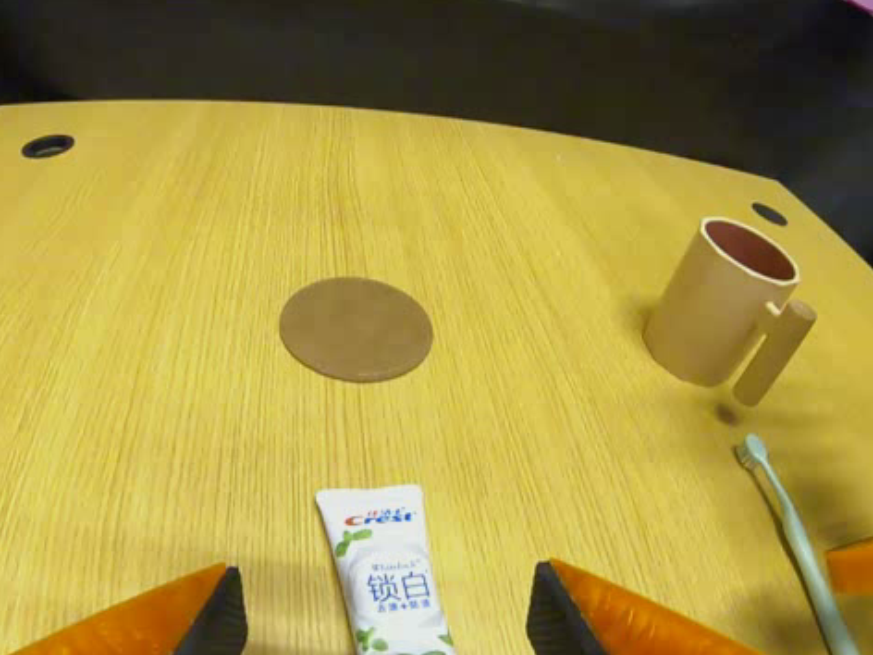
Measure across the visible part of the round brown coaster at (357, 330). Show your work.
True span ≈ 9.0 cm
Edges: (281, 311), (430, 348)
Span in pixels = √((430 − 281)² + (348 − 311)²) = 154 px
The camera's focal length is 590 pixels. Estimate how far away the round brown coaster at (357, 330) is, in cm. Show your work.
Distance = focal length × true span ÷ span in pixels = 590 × 9.0 ÷ 154 = 34.5 cm
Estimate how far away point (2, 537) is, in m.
0.205
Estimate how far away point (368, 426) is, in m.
0.291
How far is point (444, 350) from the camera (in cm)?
34.3
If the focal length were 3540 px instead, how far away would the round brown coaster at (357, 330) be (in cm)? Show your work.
Distance = focal length × true span ÷ span in pixels = 3540 × 9.0 ÷ 154 = 206.9 cm
